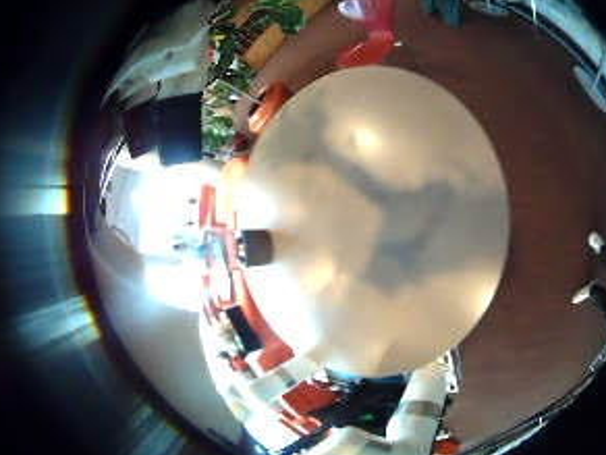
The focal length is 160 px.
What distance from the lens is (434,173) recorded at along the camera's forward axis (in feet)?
0.557

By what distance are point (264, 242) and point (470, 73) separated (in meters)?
1.628

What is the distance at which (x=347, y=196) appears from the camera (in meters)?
0.302

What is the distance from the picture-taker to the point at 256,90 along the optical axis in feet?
9.936

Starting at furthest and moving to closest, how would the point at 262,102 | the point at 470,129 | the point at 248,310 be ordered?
the point at 262,102, the point at 248,310, the point at 470,129

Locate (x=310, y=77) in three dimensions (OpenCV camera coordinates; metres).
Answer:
(-0.101, -1.980, 1.577)

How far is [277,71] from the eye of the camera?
2.455 metres

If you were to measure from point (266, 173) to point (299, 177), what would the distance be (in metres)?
0.200

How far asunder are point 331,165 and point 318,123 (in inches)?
5.73

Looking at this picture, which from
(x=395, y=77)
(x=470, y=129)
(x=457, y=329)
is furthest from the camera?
(x=395, y=77)

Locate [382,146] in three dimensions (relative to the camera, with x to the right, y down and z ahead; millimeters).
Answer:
(140, -151, 236)

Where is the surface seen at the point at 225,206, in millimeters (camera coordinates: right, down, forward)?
(-1073, -239, 2141)

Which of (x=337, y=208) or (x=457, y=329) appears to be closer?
(x=457, y=329)

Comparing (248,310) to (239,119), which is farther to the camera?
(239,119)

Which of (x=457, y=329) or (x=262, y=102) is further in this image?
(x=262, y=102)

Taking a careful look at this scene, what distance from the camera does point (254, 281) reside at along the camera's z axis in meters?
0.651

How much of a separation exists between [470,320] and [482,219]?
0.170 m

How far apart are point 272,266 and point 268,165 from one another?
34.6 cm

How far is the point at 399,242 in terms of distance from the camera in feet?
0.733

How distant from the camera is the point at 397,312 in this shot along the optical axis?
0.752 ft

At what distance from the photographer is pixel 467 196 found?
0.133 m

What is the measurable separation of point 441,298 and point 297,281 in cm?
34.1

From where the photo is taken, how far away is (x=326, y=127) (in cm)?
34.7
